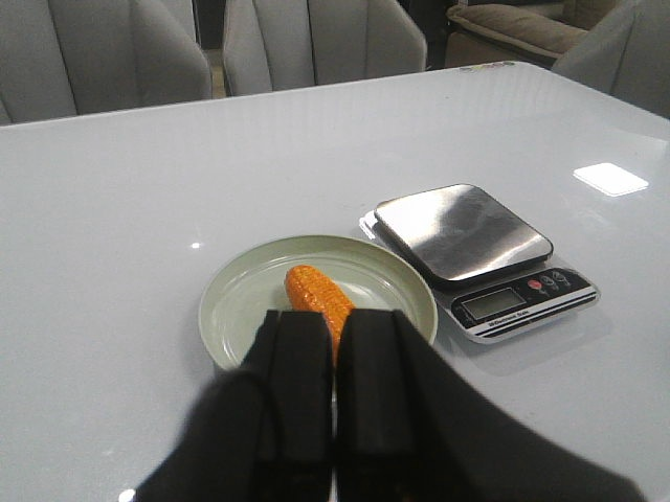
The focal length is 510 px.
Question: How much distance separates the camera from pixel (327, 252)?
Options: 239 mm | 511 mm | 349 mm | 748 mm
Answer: 511 mm

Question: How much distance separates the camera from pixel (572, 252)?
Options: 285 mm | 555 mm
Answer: 555 mm

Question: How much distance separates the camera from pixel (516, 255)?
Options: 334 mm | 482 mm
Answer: 482 mm

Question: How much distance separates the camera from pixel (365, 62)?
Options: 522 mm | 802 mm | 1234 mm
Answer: 1234 mm

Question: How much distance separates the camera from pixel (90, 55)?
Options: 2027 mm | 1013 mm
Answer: 1013 mm

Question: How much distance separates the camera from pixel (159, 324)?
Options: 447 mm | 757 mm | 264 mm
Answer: 447 mm

